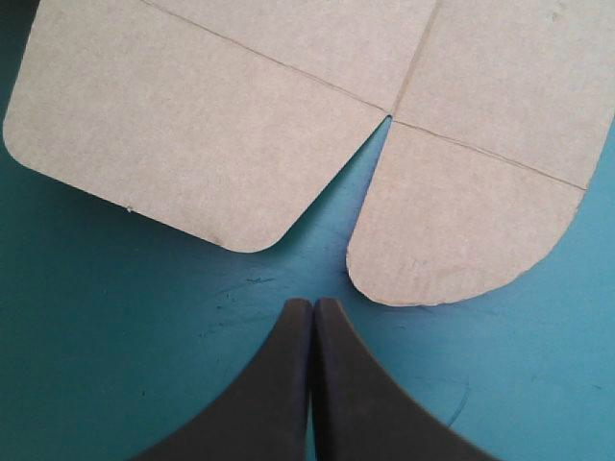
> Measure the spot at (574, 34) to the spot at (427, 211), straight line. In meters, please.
0.116
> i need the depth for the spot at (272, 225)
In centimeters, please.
22.6
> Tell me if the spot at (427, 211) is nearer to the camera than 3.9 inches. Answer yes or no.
no
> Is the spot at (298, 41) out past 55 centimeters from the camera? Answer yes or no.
no
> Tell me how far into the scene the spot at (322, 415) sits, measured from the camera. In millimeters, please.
88
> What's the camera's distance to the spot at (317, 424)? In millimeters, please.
100
